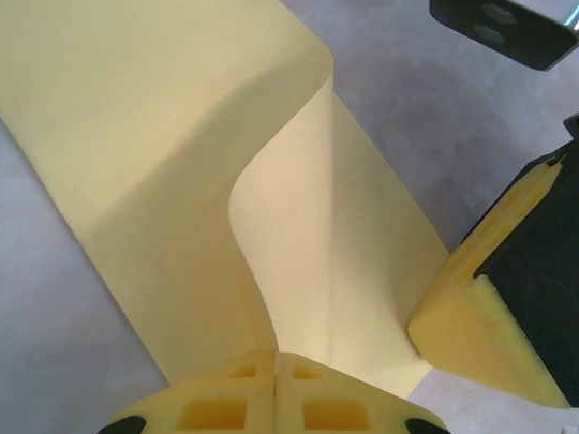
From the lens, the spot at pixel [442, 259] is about 14.6 centimeters away.
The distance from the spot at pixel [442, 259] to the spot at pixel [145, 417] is 11.3 centimeters.
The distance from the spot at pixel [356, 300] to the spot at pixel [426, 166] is 6.1 centimeters.
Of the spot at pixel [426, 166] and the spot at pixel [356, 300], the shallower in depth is the spot at pixel [356, 300].
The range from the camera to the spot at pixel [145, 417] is 6.3 centimeters.
